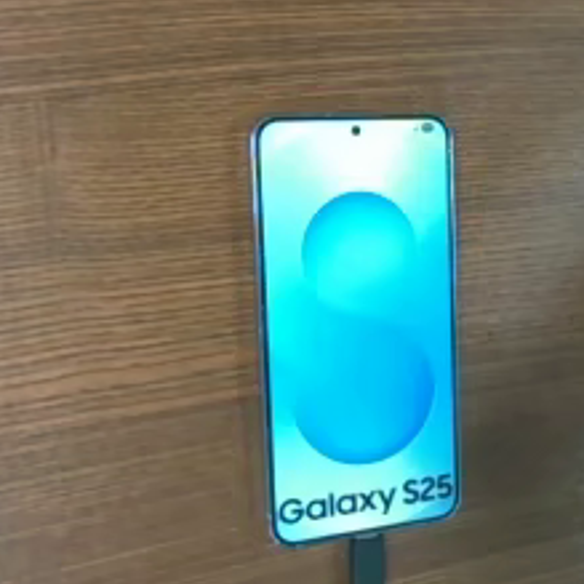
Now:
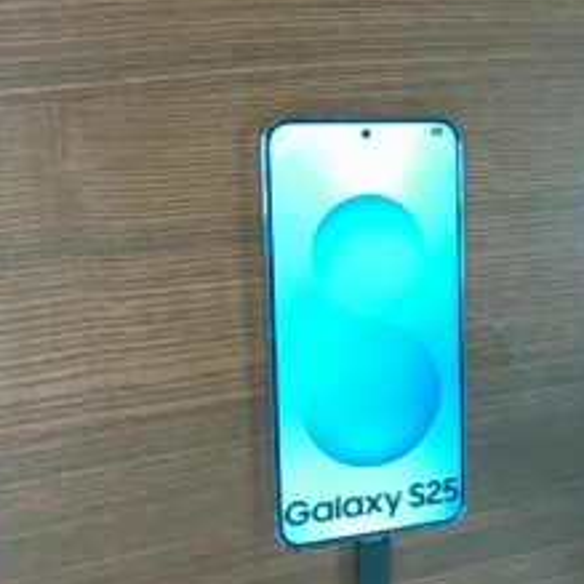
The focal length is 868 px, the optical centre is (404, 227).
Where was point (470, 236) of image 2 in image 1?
[462, 231]
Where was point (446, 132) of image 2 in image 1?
[437, 128]
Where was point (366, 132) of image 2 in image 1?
[356, 128]
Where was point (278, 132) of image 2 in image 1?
[268, 129]
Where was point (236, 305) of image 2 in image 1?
[226, 303]
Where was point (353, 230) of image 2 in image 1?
[344, 227]
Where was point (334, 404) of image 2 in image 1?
[326, 401]
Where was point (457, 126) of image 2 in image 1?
[447, 122]
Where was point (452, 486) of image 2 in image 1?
[445, 483]
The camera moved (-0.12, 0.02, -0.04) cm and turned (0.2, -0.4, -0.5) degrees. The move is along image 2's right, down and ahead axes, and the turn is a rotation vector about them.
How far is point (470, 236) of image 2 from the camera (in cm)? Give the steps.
Same point in image 1: (462, 231)
Lens distortion: small
With the camera's turn undone = (462, 231) rotated by (-0.2, 0.4, 0.5) degrees = (468, 235)
Shift in x = 468 - 470 = -2 px, too small to triangulate
Depth: about 32.0 cm
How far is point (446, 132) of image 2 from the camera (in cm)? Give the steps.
Same point in image 1: (437, 128)
Lens distortion: small
With the camera's turn undone = (437, 128) rotated by (-0.2, 0.4, 0.5) degrees = (444, 131)
Shift in x = 444 - 446 = -2 px, too small to triangulate
Depth: about 30.4 cm
